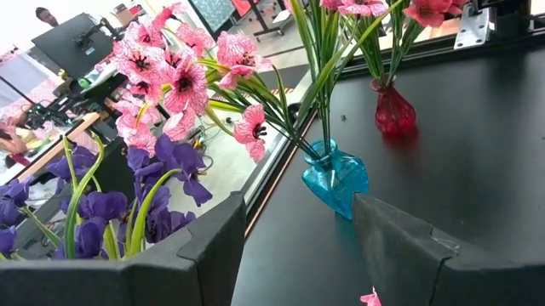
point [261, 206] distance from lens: 540 millimetres
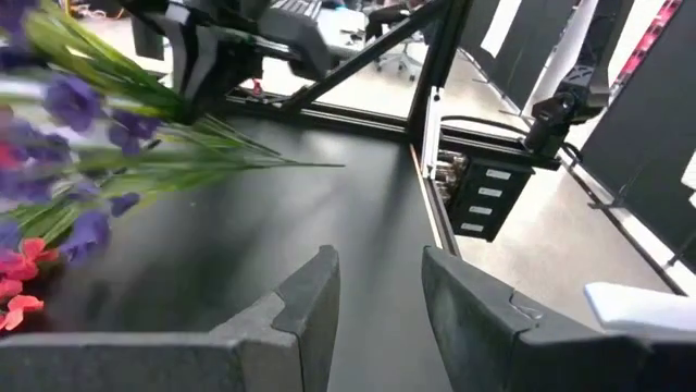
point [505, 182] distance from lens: 647 millimetres
